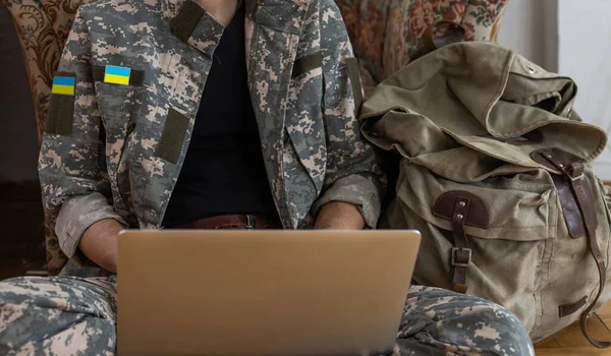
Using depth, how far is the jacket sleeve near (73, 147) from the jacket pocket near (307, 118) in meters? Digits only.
0.40
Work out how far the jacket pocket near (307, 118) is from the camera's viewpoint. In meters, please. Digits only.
1.89
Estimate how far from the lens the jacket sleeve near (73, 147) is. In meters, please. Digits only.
1.85
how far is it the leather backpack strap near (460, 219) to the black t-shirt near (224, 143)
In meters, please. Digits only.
0.43
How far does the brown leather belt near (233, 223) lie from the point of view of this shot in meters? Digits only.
1.87
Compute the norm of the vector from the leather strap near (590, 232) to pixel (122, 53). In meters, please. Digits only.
0.84
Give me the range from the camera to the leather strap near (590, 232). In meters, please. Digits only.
1.84
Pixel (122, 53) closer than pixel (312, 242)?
No
